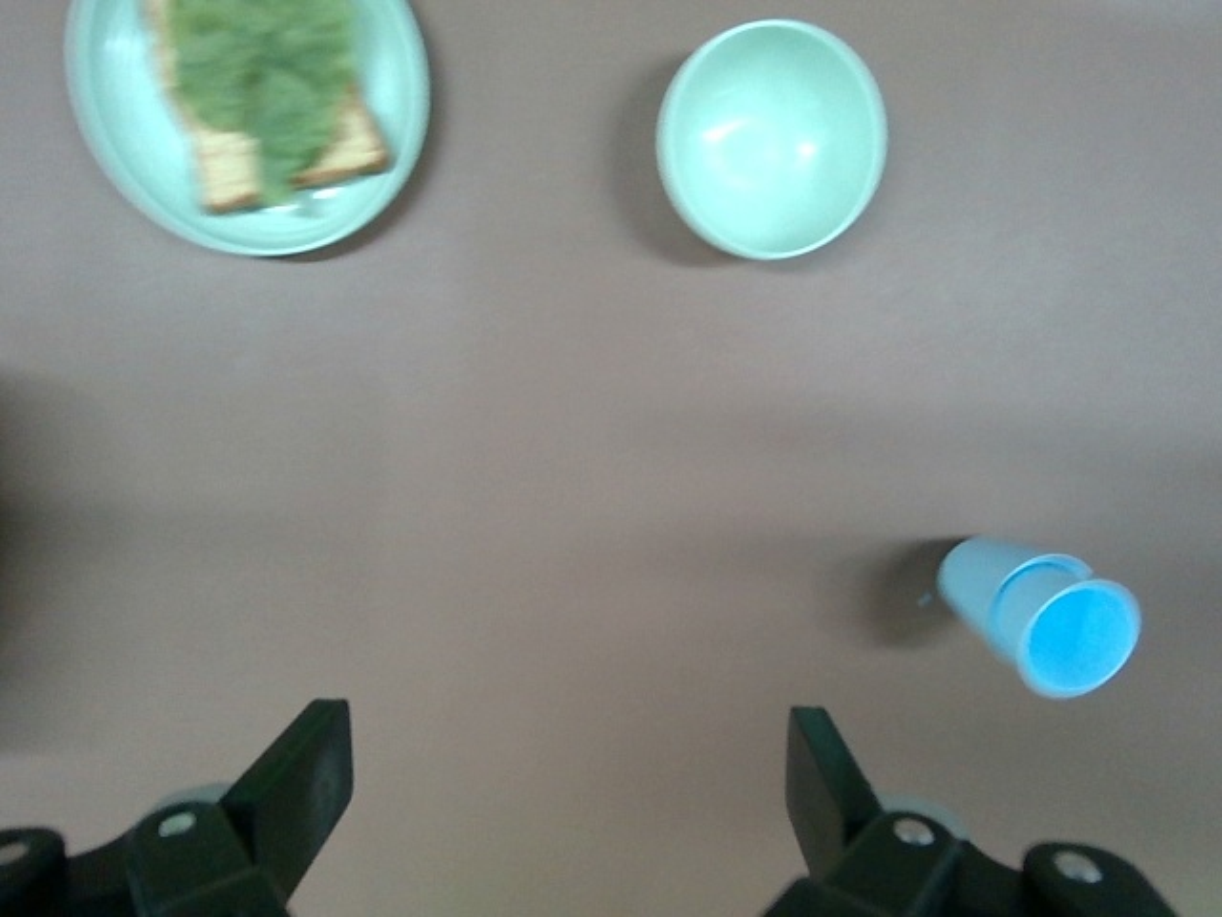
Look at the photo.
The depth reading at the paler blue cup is 19 in.
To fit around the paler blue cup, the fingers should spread 3 in.
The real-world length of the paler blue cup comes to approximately 5 in.
